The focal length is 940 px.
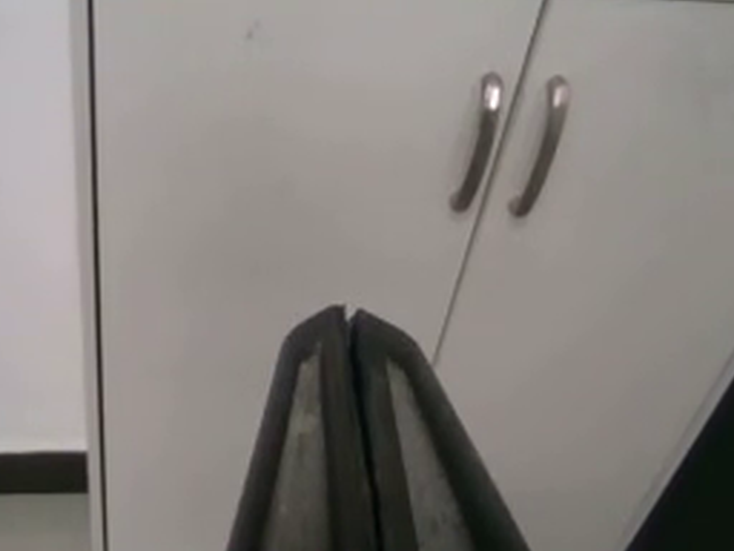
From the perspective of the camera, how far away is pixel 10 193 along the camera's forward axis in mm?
821

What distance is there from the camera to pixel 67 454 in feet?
3.350

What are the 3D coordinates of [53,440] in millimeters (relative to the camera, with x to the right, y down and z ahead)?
(-355, 184, 1012)

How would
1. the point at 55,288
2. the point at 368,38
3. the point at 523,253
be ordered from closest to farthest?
the point at 368,38
the point at 523,253
the point at 55,288

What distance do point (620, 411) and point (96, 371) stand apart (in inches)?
16.20

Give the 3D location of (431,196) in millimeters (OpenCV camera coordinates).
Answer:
(36, -46, 580)

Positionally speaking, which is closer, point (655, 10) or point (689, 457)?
point (655, 10)

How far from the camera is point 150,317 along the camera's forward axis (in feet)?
1.898

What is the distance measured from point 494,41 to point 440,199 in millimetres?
100

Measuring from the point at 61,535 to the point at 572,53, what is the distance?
30.31 inches

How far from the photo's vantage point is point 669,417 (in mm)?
770

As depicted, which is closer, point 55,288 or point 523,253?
point 523,253

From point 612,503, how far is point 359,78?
1.607ft

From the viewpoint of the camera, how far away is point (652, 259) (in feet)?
2.152

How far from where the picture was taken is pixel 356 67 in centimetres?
51.5

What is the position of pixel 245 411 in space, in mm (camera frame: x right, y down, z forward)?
(-89, 97, 656)

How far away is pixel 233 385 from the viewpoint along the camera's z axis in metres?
0.637

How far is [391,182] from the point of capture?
565 millimetres

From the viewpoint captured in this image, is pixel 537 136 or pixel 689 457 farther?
pixel 689 457

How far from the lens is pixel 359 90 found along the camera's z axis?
524mm

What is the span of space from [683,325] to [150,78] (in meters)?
0.427

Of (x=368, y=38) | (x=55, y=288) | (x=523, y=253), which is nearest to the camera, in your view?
(x=368, y=38)

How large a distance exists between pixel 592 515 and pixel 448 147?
0.429m
